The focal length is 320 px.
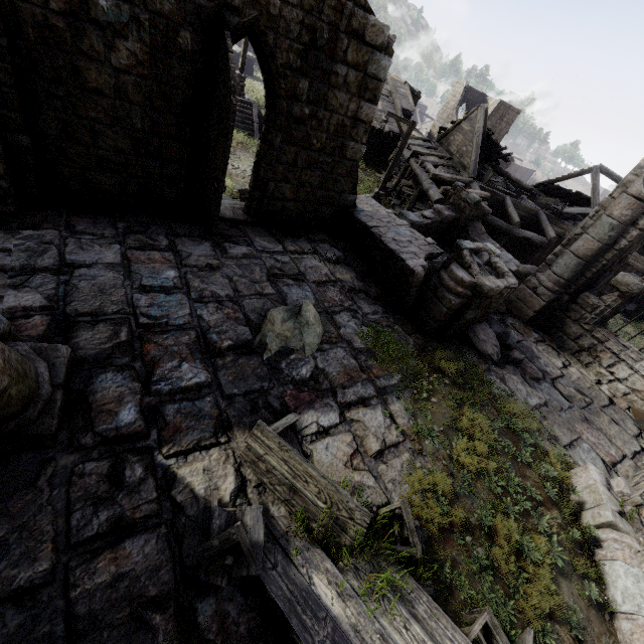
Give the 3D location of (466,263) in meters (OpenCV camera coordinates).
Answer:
(3.38, -1.38, 7.54)

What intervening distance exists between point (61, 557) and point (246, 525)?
1.73 meters

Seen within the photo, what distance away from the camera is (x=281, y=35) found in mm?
6320

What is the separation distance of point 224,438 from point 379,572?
250cm

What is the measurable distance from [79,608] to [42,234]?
5887 mm

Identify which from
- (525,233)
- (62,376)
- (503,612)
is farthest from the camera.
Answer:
(525,233)

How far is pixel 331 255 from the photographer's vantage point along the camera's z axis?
940cm

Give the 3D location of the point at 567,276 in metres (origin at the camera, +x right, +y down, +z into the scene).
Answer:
(7.52, -1.41, 9.88)

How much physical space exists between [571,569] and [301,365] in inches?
202

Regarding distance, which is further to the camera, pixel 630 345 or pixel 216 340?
pixel 630 345

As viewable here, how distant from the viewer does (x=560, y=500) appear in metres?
5.68

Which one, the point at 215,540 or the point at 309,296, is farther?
the point at 309,296

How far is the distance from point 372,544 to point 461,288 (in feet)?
18.3

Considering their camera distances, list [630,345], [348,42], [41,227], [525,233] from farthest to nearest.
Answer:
1. [525,233]
2. [630,345]
3. [348,42]
4. [41,227]

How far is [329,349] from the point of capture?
21.2 feet

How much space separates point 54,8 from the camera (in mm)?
4875

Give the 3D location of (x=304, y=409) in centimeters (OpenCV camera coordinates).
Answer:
(-29, 142, 527)

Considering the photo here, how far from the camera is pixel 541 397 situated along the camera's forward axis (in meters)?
8.03

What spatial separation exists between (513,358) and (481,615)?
21.0ft

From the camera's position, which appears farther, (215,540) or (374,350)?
(374,350)

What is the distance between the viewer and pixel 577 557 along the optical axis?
16.5ft

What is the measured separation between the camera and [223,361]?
5.34 metres

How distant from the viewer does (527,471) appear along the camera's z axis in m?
5.89
